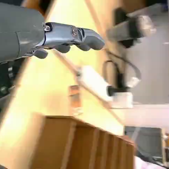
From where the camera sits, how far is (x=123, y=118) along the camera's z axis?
0.722m

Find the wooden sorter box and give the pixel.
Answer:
(80, 144)

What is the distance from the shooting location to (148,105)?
596 millimetres

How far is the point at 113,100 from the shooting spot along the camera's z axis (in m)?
0.591

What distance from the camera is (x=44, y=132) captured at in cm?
30.7

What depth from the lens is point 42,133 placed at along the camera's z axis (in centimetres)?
30.9

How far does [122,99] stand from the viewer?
0.578 meters

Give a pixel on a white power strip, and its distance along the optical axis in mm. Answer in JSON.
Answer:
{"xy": [98, 84], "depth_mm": 510}
